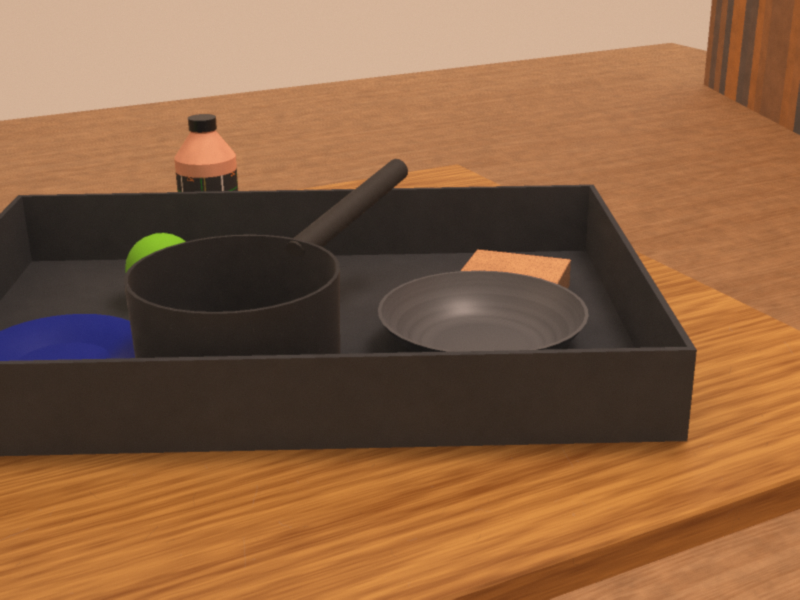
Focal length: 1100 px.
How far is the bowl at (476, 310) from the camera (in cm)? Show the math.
Actual span ~ 17.9 cm
Edge pixels: (378, 313), (587, 308)
Apparent span = sqrt((587 - 378)**2 + (313 - 308)**2) = 209 px
Distance from the camera = focal length * actual span / apparent span = 1100 * 17.9 / 209 = 94.2 cm
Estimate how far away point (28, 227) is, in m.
1.153
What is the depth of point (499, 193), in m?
1.150
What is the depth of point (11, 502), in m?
0.751
